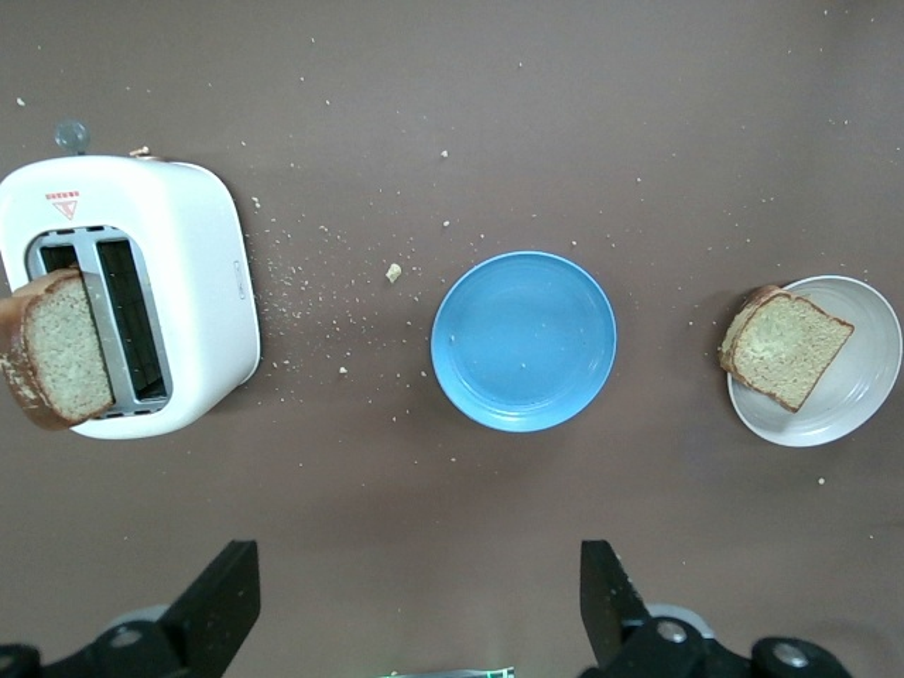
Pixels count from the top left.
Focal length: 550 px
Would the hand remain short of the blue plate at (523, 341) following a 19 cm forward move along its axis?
yep
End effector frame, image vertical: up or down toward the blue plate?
up
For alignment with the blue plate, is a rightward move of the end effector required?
yep
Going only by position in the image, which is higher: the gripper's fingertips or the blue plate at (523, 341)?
the blue plate at (523, 341)
